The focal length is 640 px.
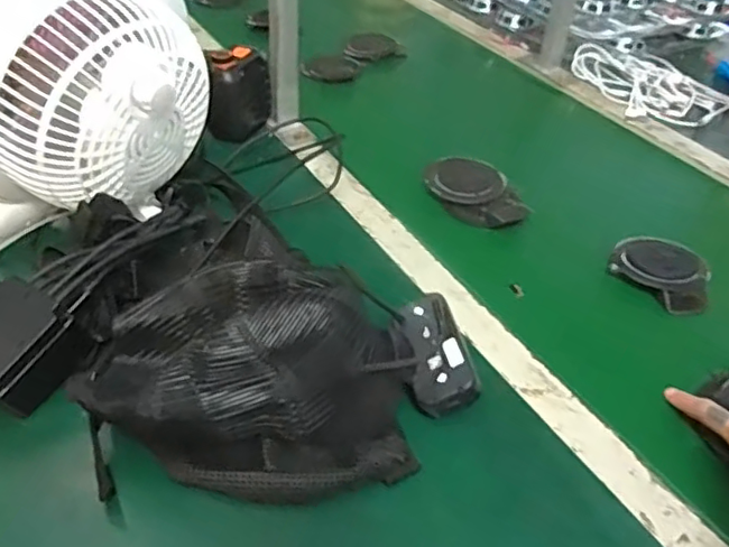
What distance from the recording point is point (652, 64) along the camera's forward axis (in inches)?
38.30

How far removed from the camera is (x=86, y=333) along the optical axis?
0.503 m

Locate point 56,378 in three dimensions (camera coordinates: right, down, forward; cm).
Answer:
(-23.3, 7.9, 48.7)

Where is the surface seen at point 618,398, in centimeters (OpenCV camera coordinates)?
(37.1, 18.3, 93.9)

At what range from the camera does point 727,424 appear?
1.504ft

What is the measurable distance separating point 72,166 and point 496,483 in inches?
16.40

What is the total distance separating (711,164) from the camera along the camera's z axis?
0.792 m

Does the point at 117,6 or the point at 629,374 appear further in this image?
the point at 629,374

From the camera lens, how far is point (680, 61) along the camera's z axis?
1056 mm

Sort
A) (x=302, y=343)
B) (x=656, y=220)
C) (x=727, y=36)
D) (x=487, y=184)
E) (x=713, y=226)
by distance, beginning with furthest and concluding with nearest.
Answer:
(x=727, y=36) > (x=656, y=220) > (x=713, y=226) > (x=487, y=184) > (x=302, y=343)

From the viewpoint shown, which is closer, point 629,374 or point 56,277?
point 56,277

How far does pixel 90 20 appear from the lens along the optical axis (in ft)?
1.717

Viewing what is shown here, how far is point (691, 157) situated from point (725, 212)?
0.085m

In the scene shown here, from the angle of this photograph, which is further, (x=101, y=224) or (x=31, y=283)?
(x=101, y=224)

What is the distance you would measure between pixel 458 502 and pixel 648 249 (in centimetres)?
34.9

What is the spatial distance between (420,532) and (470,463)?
0.208ft

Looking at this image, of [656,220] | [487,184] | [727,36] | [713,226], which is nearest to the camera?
[487,184]

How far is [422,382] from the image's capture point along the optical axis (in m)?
0.490

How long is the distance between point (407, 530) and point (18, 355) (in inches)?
11.64

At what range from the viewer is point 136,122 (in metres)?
0.540

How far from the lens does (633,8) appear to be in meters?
1.087

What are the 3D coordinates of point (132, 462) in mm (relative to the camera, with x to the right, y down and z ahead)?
(-161, 132, 447)

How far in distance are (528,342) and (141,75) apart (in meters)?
0.780
